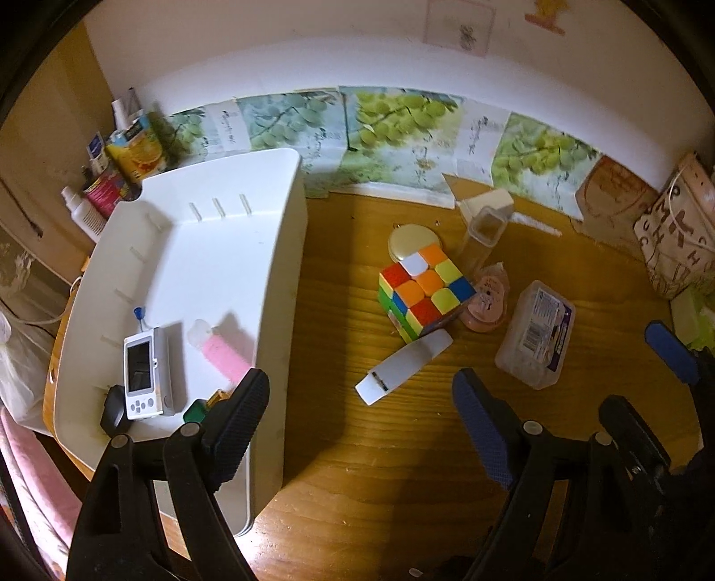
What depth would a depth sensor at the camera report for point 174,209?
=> 0.289 meters
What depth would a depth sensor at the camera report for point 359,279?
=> 0.268 meters
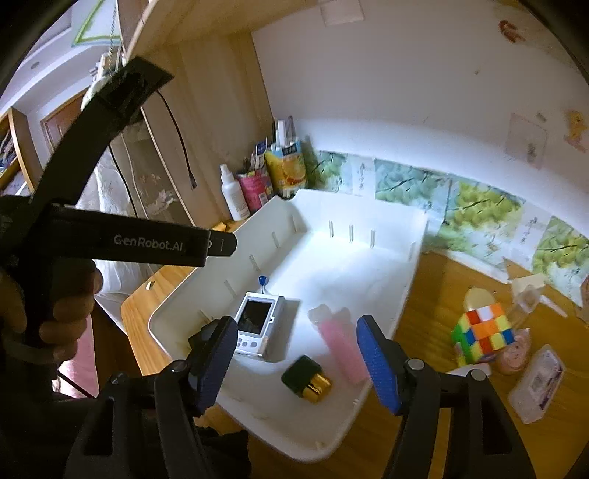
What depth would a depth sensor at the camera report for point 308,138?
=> 0.484 meters
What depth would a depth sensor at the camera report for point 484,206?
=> 0.296 meters
